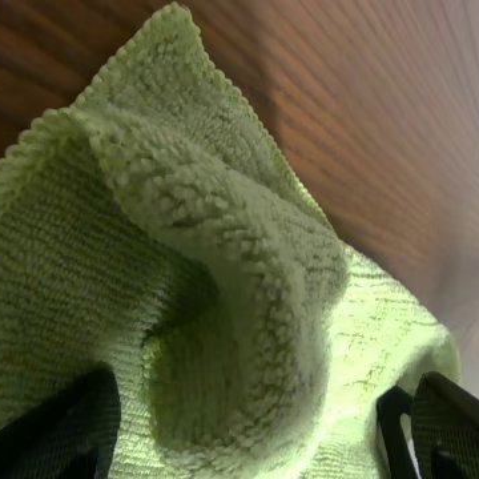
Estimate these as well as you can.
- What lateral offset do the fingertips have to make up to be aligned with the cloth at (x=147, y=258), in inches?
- left 0.9 in
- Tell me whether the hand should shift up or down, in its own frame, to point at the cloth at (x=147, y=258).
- up
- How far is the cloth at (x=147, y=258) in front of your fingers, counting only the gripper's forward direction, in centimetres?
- 1.0 cm
